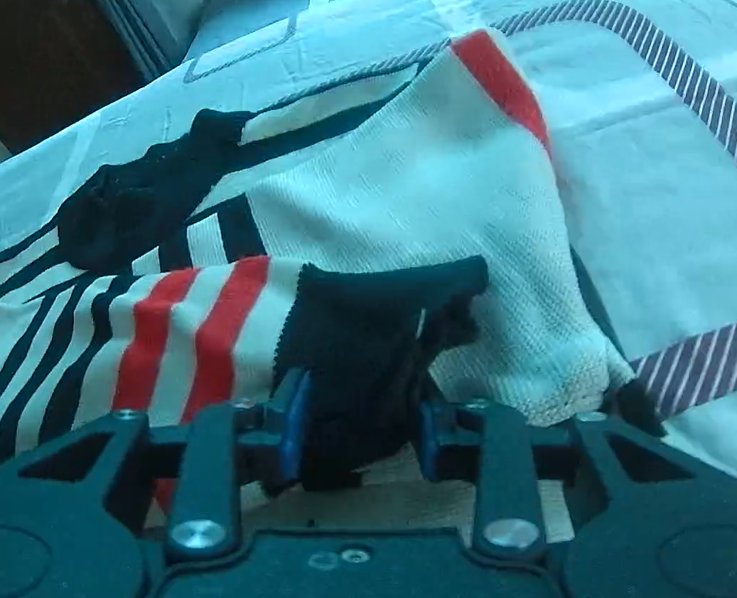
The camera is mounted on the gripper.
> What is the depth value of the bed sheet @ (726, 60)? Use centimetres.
About 20.6 cm.
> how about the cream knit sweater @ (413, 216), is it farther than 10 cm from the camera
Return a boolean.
True
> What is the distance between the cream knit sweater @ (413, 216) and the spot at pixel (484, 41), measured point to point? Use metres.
About 0.104 m.
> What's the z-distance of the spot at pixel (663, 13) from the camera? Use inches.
About 9.6 in.
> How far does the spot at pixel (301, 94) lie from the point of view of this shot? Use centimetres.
About 30.7 cm.
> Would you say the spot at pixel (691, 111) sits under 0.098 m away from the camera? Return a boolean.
False
